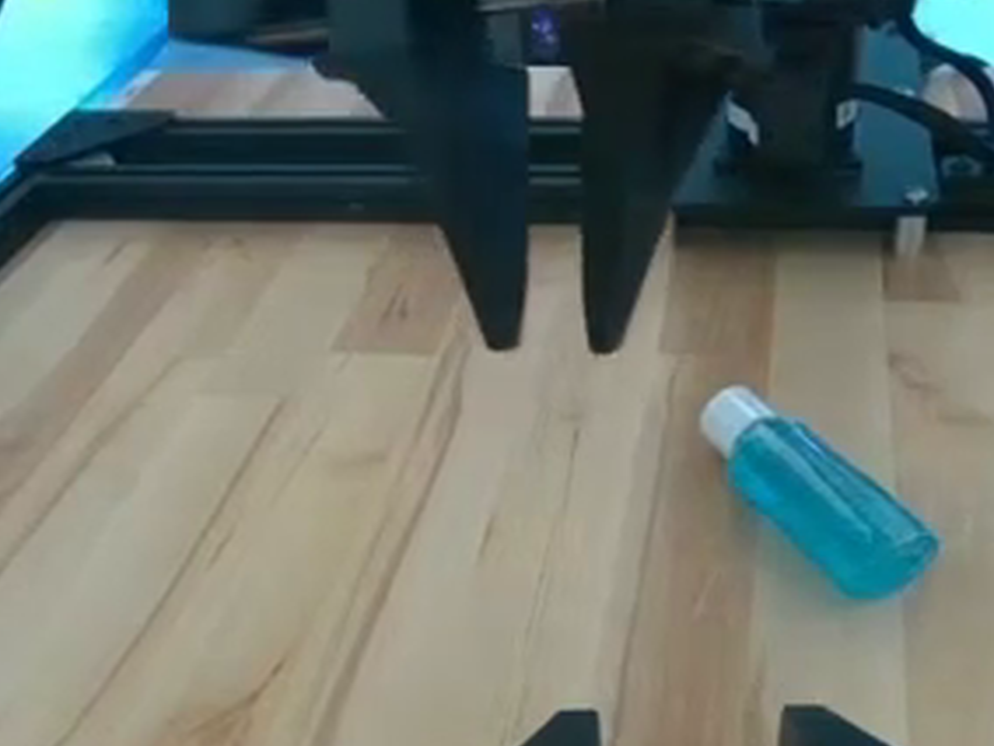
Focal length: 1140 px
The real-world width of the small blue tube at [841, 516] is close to 29 mm.
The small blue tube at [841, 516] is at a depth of 339 mm.
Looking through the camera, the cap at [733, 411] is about 378 mm away.
